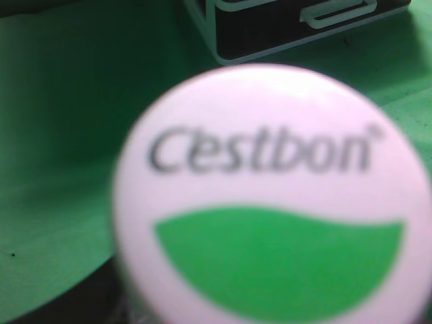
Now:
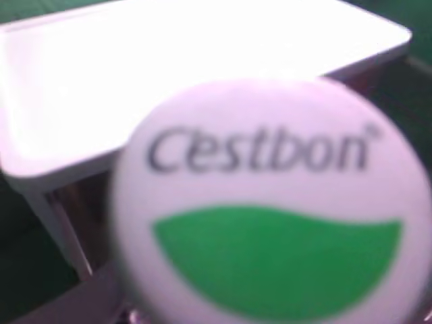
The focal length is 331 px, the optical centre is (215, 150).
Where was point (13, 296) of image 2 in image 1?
[131, 26]
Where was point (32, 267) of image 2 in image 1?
[142, 9]
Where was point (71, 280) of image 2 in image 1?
[176, 21]
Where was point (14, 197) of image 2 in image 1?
out of view
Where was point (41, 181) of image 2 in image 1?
out of view
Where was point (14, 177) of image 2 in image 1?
out of view
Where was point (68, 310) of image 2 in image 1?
on the gripper
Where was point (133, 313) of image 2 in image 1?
on the gripper
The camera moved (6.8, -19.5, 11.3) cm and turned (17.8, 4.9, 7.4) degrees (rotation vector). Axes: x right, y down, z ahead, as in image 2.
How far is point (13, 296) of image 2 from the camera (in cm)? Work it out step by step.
Same point in image 1: (131, 26)
Lens distortion: small
With the camera's turn undone = (131, 26) rotated by (-17.8, -4.9, -7.4) degrees = (98, 145)
Disparity in y = 145 - 296 = -151 px
Pixels from centre = 145 - 150 = -5 px
Depth = (focal length × move down - pixels from centre × move ahead) / disparity = (331 × (-19.5) - (-5) × 11.3) / (-151) = (-6454.5 - (-56.5)) / (-151) = -6398 / (-151) = 42.4 cm
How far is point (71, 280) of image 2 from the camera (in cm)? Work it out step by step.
Same point in image 1: (176, 21)
Lens distortion: small
With the camera's turn undone = (176, 21) rotated by (-17.8, -4.9, -7.4) degrees = (141, 136)
Disparity in y = 136 - 280 = -144 px
Pixels from centre = 136 - 150 = -14 px
Depth = (focal length × move down - pixels from centre × move ahead) / disparity = (331 × (-19.5) - (-14) × 11.3) / (-144) = (-6454.5 - (-158.2)) / (-144) = -6296.3 / (-144) = 43.7 cm
